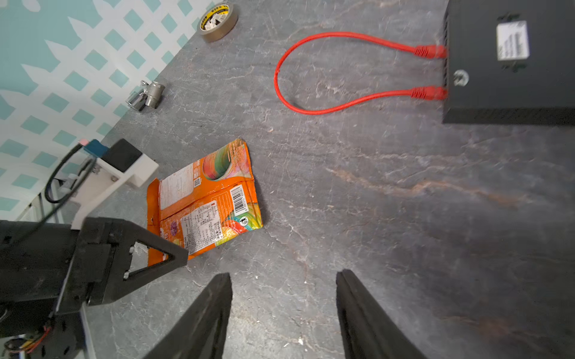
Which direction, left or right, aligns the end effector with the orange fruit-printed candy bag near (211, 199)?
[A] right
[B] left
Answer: B
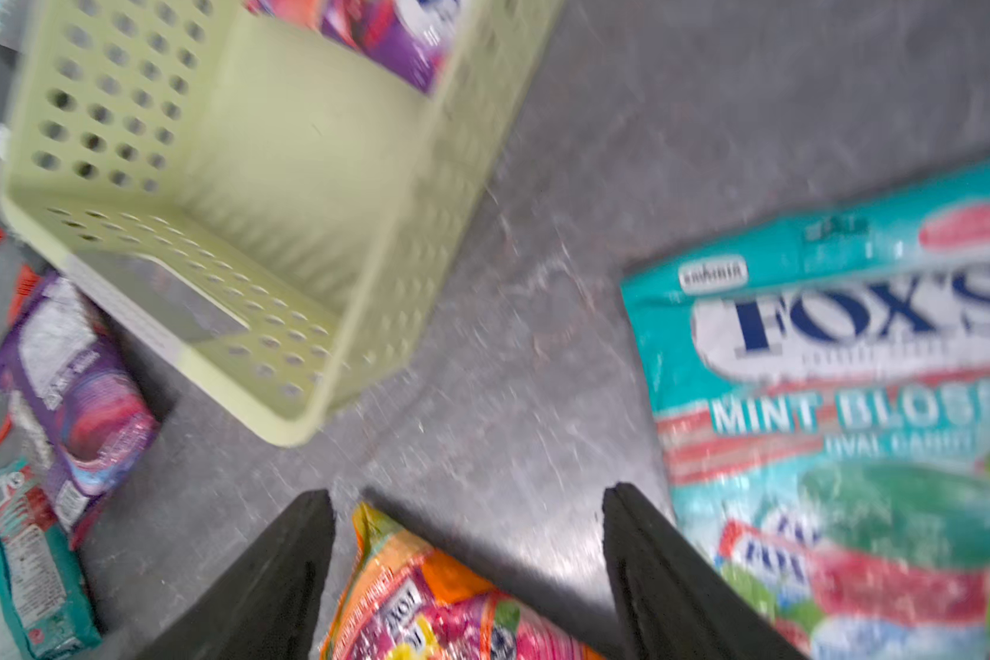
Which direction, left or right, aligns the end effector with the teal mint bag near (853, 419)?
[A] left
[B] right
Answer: B
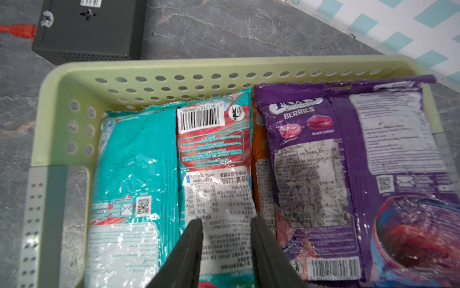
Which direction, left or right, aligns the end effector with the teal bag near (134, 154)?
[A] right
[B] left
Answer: B
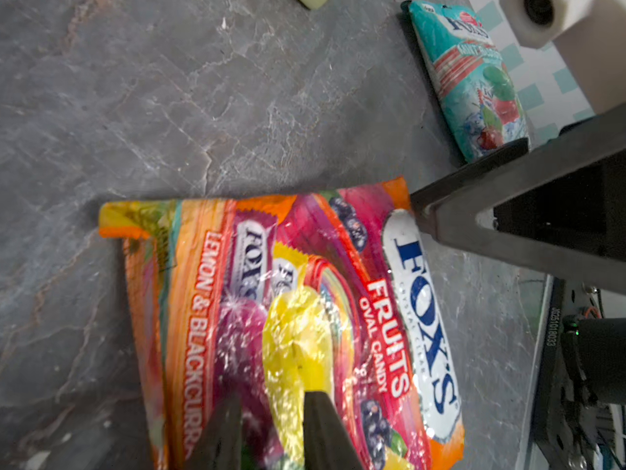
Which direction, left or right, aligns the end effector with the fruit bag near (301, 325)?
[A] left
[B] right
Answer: B
